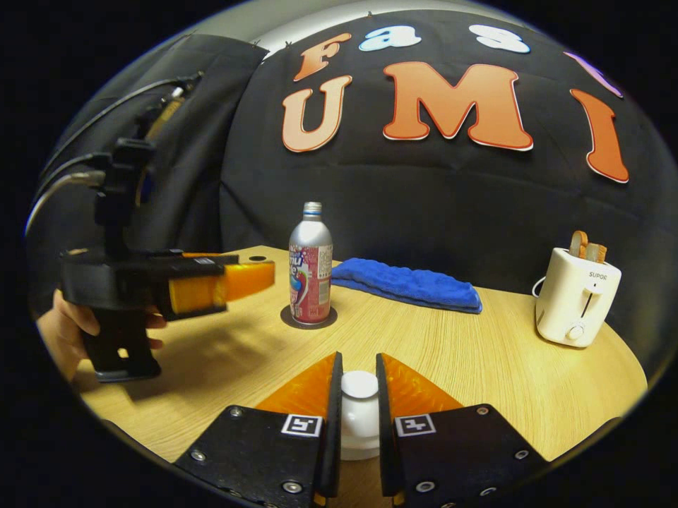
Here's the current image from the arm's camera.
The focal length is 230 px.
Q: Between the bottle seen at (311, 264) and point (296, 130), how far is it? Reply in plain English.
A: In the real scene, point (296, 130) and the bottle seen at (311, 264) are separated by 64.6 cm, point to point.
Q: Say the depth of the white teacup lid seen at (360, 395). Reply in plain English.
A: The white teacup lid seen at (360, 395) sits 10.0 cm from the camera.
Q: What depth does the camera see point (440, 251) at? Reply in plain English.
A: The camera's distance to point (440, 251) comes out to 52.0 cm.
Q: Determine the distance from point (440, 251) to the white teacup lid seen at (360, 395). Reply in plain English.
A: A string stretched from point (440, 251) to the white teacup lid seen at (360, 395) would measure 49.3 cm.
